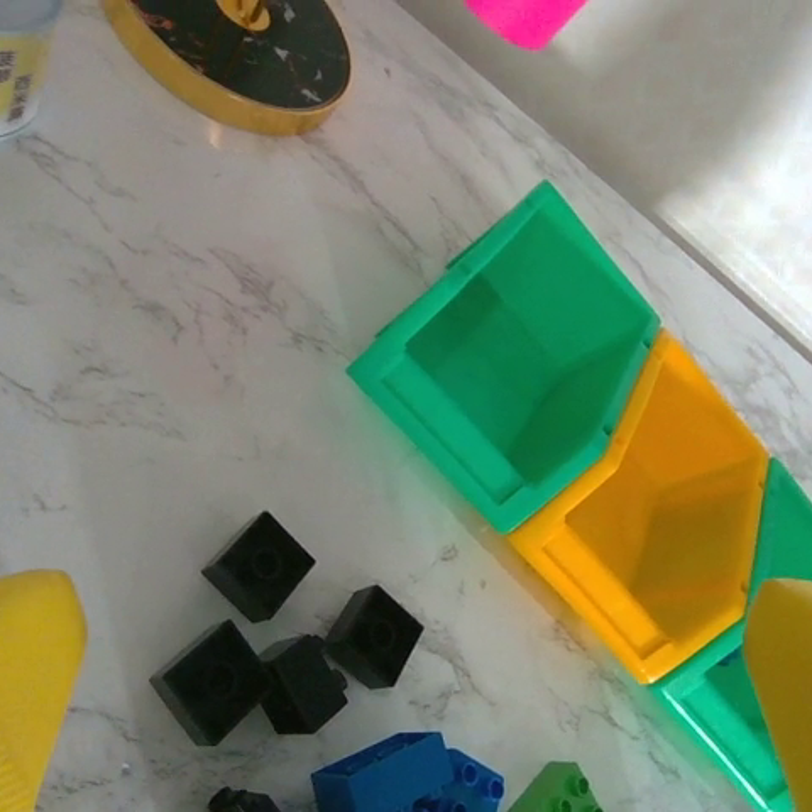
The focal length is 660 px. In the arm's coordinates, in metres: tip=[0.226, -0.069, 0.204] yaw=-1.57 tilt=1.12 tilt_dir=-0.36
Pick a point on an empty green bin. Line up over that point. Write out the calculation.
Empty green bin: pixel (520, 347)
Where the gripper would land: (90, 687)
Gap right in the picture ≈ 0.227 m
Gap up in the picture ≈ 0.230 m
Picture right, in the arm's axes = (cos(yaw), sin(yaw)) = (cos(-1.57), sin(-1.57)) = (0.001, -1.000)
Picture up, in the arm's axes = (-sin(yaw), cos(yaw)) = (1.000, 0.001)
Move = gap right · picture right + gap up · picture up = 0.227 · (0.001, -1.000) + 0.230 · (1.000, 0.001) = (0.230, -0.227) m
Goal = tip + move = (0.226, -0.069) + (0.230, -0.227) = (0.456, -0.296) m
Length of the move = √(0.230² + (-0.227)²) = 0.323 m
Lined up before the move (within 0.02 m)? 0.323 ≥ 0.02, so no
